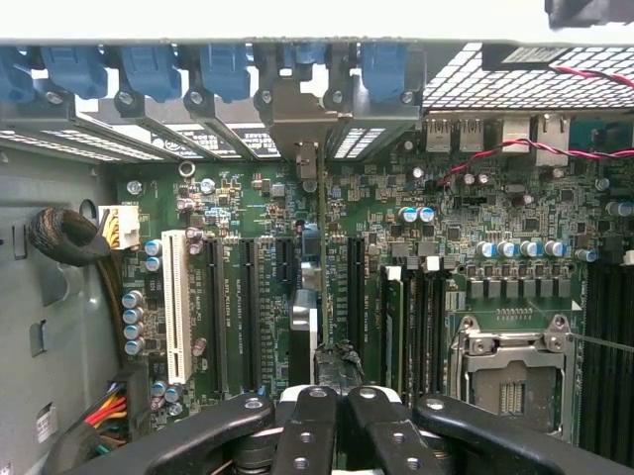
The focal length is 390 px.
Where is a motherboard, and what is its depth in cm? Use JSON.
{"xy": [450, 282], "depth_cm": 22.9}
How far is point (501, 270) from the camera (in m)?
0.228
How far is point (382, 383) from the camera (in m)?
0.231
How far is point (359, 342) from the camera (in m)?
0.227
